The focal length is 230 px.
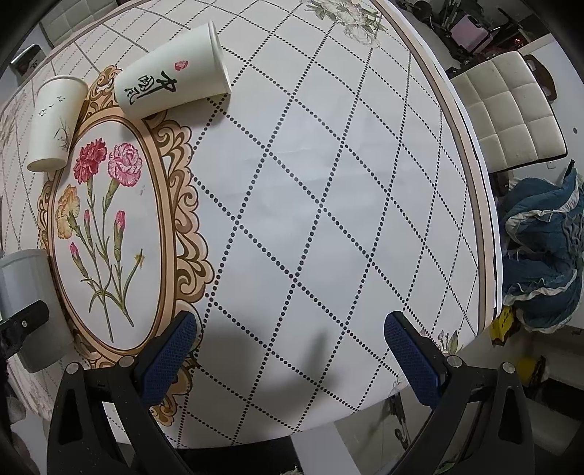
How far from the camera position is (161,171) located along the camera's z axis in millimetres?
153

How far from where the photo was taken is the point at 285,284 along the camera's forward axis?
0.172 metres

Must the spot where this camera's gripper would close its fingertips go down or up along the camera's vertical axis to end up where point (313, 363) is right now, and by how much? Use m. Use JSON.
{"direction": "down", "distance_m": 0.063}

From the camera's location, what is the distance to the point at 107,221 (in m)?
0.145

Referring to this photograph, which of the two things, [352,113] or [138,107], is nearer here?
[138,107]

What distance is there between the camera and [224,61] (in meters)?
0.157

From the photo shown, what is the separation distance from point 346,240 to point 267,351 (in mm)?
112

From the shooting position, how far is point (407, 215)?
19.0 cm

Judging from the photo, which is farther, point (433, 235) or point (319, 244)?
point (433, 235)

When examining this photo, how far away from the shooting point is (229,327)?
16.5cm

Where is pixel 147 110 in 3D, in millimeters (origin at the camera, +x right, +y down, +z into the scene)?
(-111, -108, 125)

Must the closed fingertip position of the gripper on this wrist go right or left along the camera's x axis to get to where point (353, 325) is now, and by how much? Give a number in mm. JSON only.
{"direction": "right", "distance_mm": 54}

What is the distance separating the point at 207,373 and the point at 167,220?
5.19 inches

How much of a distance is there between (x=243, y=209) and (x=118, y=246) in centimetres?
11.3

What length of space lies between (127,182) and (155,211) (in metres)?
0.041

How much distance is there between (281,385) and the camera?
0.173 metres

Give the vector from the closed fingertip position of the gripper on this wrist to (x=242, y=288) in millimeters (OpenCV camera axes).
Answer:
(-37, -6, 37)

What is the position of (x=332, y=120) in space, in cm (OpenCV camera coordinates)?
(3.8, -11.4, 17.6)

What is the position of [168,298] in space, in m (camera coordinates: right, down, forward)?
(-0.097, 0.040, 0.157)

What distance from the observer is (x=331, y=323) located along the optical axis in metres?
0.179

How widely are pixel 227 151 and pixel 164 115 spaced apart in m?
0.075

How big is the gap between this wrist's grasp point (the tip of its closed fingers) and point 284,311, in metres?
0.045

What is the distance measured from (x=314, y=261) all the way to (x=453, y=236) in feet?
0.545

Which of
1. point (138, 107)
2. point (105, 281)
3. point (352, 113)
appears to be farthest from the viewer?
point (352, 113)

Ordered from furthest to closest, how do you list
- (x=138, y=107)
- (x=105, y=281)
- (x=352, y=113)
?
(x=352, y=113) > (x=105, y=281) > (x=138, y=107)

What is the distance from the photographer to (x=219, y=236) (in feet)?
0.535
